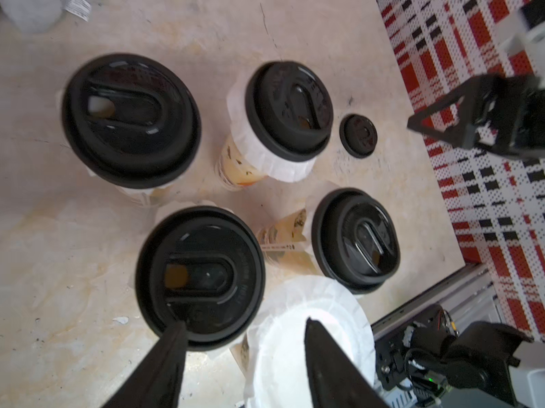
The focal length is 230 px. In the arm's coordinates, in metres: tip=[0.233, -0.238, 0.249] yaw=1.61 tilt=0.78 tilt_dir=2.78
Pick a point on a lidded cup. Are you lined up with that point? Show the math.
Lidded cup: at (200, 277)
Spot straight below the gripper: (213, 309)
Offset right in the image ≈ -0.008 m
Offset up in the image ≈ 0.018 m
Image right, in the arm's axes = (cos(yaw), sin(yaw)) = (cos(1.61), sin(1.61)) = (-0.039, 0.999)
Image up, in the arm's axes = (-sin(yaw), cos(yaw)) = (-0.999, -0.039)
Move = offset right × image right + offset up × image up = -0.008 × (-0.039, 0.999) + 0.018 × (-0.999, -0.039) = (-0.018, -0.009) m
New position = tip + move = (0.233, -0.238) + (-0.018, -0.009) = (0.215, -0.247) m
Distance to move = √((-0.018)² + (-0.009)²) = 0.02012 m
Lined up (within 0.02 m)? 0.02012 ≥ 0.02, so no
